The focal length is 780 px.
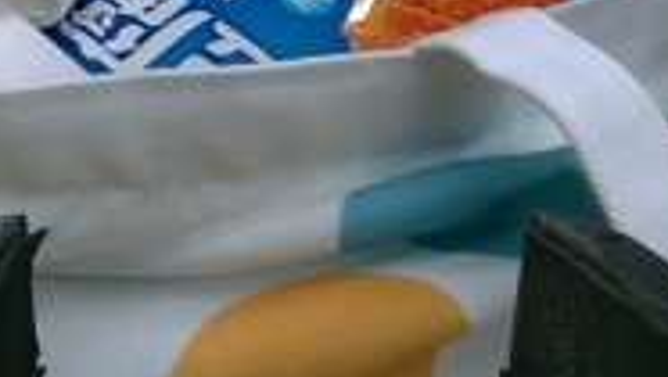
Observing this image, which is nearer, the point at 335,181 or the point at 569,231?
the point at 569,231

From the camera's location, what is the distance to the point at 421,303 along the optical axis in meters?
0.16

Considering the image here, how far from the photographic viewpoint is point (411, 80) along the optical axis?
149mm

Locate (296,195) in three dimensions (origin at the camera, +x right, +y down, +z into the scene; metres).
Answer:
(-0.008, 0.001, 0.153)

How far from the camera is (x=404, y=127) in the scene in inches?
6.11

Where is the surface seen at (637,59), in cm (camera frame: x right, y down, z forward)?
(7.1, -3.1, 19.8)

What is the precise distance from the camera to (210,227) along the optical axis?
150mm

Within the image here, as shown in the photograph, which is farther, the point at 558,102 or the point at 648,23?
the point at 648,23

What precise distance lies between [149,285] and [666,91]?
141 mm

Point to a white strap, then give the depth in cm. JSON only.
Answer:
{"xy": [623, 131], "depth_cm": 11.4}

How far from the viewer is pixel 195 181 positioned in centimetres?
14.4

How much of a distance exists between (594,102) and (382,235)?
0.06 meters

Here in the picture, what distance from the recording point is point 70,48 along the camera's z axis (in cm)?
22.9

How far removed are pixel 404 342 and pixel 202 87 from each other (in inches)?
2.50

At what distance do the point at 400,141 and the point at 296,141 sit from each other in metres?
0.02

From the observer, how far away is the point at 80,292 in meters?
0.15

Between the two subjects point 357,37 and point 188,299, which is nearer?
point 188,299

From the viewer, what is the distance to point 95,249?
5.68 inches
